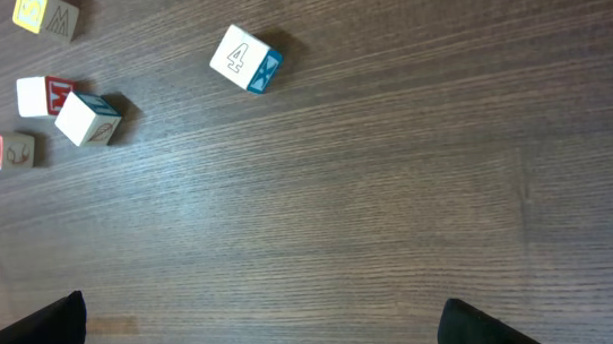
the block at pixel (247, 61) how wide
Round it. -> 4 cm
